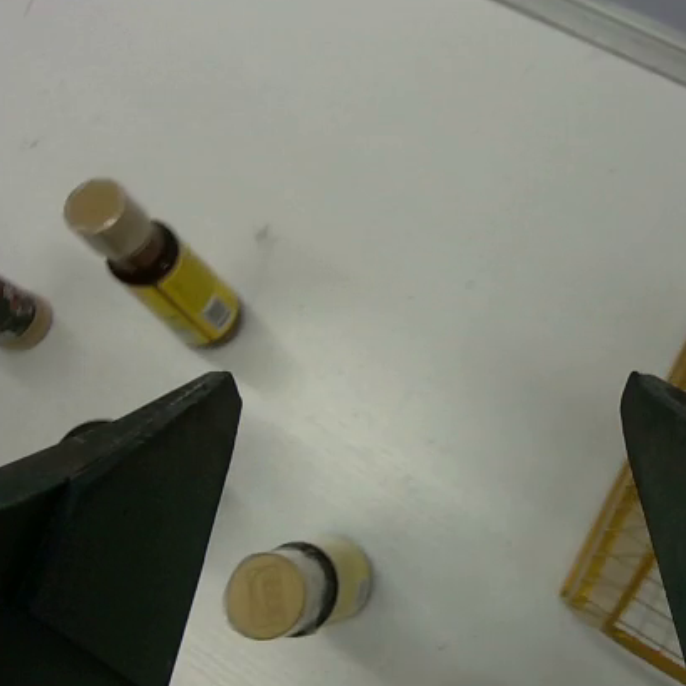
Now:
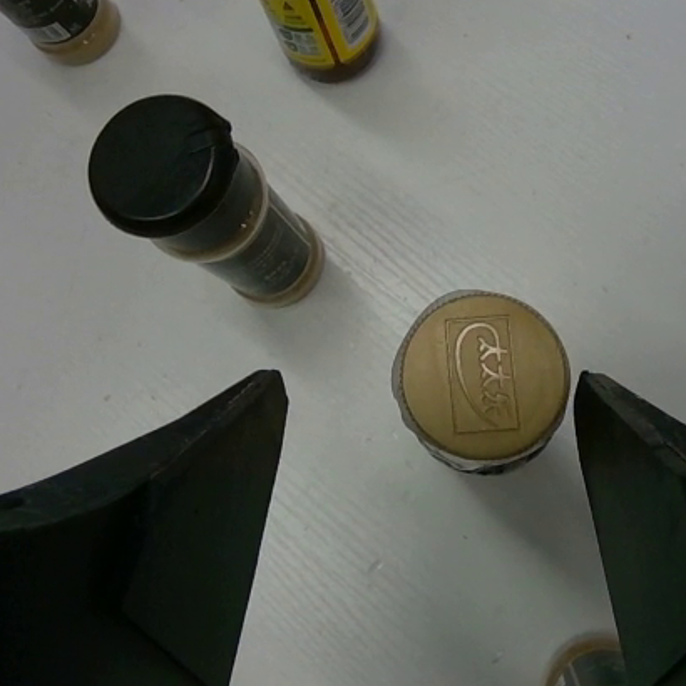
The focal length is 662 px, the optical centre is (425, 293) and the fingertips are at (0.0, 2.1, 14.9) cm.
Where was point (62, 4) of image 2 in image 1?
[11, 319]
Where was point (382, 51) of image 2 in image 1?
[244, 323]
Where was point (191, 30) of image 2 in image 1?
[106, 317]
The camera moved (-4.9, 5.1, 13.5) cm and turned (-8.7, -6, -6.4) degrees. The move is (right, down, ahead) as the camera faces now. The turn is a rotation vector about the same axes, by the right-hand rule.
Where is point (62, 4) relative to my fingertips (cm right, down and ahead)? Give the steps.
Match in image 1: (11, 319)
Lens distortion: small
Corrected for the turn = (11, 319) rotated by (8.7, 6, 6.4) degrees = (103, 179)
Shift in y = 179 - 4 = 175 px
Pixels from centre = 179 - 293 = -114 px
Depth = (focal length · move down - pixels from centre · move ahead) / shift = (662 · 5.1 - (-114) · 13.5) / 175 = (3376.2 - (-1539)) / 175 = 4915.2 / 175 = 28.1 cm
Right of the camera ≈ -15.6 cm
Down from the camera ≈ -12.5 cm
From the fingertips = (right, down, depth) - fingertips = (-15.6, -12.5, 28.1) - (0.0, 2.1, 14.9) = (-15.6, -14.6, 13.2) cm
Between the fingers? no
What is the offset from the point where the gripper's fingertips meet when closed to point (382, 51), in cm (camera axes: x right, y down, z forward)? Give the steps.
Match in image 1: (244, 323)
Lens distortion: small
Corrected for the turn = (244, 323) rotated by (8.7, 6, 6.4) degrees = (319, 206)
Shift in y = 206 - 51 = 155 px
Pixels from centre = 206 - 293 = -87 px
Depth = (focal length · move down - pixels from centre · move ahead) / shift = (662 · 5.1 - (-87) · 13.5) / 155 = (3376.2 - (-1174.5)) / 155 = 4550.7 / 155 = 29.4 cm
Right of the camera = (x - centre x) · depth / focal length = (382 - 425) · 29.4 / 662 = -1.9 cm
Down from the camera = (y - centre y) · depth / focal length = (51 - 293) · 29.4 / 662 = -10.7 cm
From the fingertips = (right, down, depth) - fingertips = (-1.9, -10.7, 29.4) - (0.0, 2.1, 14.9) = (-1.9, -12.8, 14.5) cm
Between the fingers? no
